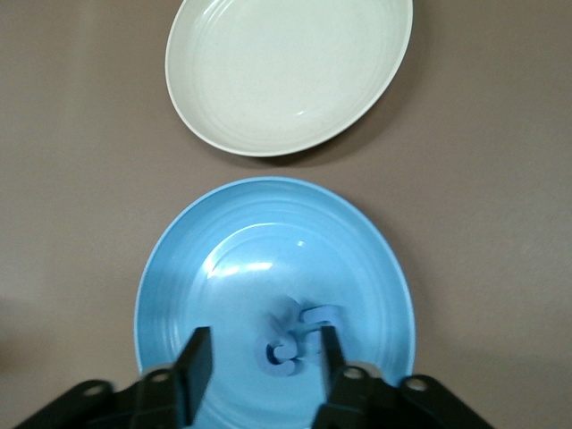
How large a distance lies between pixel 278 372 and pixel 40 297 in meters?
0.25

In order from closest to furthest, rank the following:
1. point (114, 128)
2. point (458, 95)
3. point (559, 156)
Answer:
1. point (559, 156)
2. point (458, 95)
3. point (114, 128)

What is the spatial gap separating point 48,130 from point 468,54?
399mm

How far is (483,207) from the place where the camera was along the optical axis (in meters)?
0.22

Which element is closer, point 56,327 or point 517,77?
point 517,77

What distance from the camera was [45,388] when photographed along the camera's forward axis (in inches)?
12.08

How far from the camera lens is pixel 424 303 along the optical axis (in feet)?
0.74

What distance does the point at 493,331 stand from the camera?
0.21m

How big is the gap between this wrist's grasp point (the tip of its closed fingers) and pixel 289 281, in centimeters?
8.9

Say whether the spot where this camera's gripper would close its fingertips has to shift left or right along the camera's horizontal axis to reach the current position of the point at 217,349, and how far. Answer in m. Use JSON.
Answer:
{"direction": "left", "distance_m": 0.042}

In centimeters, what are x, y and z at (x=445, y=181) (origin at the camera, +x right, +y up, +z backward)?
(10.6, 2.3, -23.2)

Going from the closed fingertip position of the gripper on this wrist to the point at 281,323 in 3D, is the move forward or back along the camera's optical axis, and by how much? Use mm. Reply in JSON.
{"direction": "forward", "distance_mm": 83}

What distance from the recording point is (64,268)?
323 millimetres

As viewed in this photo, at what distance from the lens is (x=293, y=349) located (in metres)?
0.23

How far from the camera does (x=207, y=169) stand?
0.29m

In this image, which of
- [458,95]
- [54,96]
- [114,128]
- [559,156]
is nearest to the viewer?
[559,156]

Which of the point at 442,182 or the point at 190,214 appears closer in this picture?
the point at 442,182

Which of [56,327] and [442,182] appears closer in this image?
[442,182]

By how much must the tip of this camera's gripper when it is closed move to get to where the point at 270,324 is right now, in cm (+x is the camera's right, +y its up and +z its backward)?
(-0.2, -1.9, -8.5)

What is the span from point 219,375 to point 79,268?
170 millimetres

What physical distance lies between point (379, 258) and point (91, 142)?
0.30m

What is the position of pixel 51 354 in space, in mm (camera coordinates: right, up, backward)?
(-215, -126, -311)

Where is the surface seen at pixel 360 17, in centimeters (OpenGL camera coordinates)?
(5.7, 15.6, -26.9)

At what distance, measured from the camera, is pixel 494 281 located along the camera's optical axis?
8.43 inches

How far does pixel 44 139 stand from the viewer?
0.36 m

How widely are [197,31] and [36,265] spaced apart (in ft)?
0.89

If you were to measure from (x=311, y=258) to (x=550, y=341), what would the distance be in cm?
15.1
